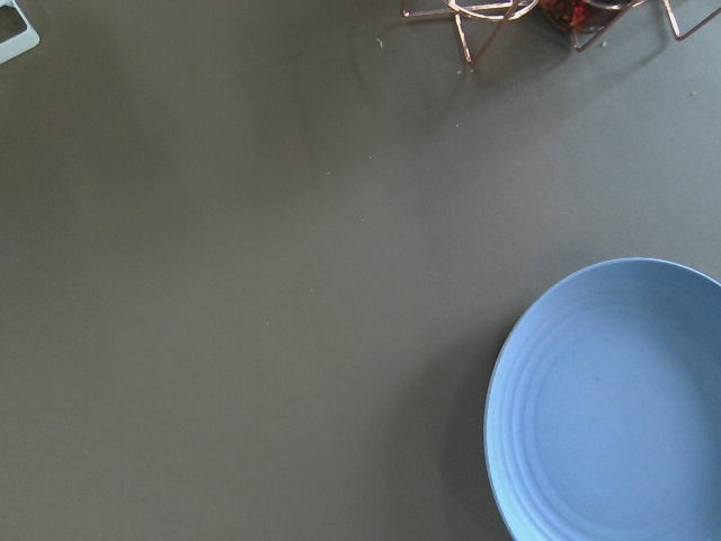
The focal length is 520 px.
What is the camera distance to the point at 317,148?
1.148 feet

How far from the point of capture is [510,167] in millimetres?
370

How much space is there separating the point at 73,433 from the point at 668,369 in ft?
1.274

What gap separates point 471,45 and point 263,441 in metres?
0.307

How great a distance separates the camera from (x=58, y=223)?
0.318 m

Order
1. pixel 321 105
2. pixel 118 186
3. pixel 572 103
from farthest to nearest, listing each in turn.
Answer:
1. pixel 572 103
2. pixel 321 105
3. pixel 118 186

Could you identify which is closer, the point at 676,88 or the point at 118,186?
the point at 118,186

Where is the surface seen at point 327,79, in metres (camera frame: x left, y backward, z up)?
(0.023, -0.358, 0.133)

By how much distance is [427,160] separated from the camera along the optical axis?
0.361 metres

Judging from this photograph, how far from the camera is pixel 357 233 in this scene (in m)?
0.346

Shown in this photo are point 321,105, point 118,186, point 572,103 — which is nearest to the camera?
point 118,186

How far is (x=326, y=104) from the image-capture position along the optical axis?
1.165 ft

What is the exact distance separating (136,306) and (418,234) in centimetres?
18.4

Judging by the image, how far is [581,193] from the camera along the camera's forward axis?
1.237 feet

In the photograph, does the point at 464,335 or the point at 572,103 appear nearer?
the point at 464,335

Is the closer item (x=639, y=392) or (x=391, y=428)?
(x=391, y=428)

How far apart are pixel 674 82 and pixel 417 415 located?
1.054 feet

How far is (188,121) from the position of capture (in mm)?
339

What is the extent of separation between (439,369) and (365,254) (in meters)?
0.090

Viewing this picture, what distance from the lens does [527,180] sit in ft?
1.217

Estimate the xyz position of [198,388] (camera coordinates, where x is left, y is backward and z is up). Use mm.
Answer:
(98, -317, -69)

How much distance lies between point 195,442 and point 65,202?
0.166m

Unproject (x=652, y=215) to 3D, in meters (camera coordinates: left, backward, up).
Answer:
(-0.214, -0.385, 0.042)
